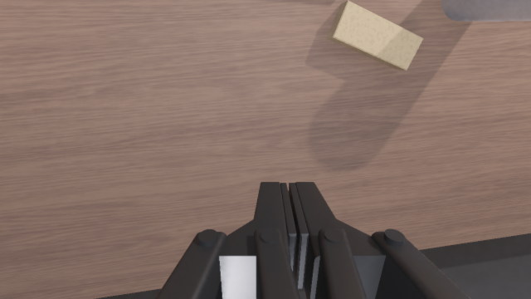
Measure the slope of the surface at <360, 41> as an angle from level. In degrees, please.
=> About 0°
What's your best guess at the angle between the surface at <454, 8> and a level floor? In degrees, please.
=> About 83°
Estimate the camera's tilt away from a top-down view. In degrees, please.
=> About 22°
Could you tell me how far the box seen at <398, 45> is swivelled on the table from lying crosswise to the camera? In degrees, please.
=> About 20°
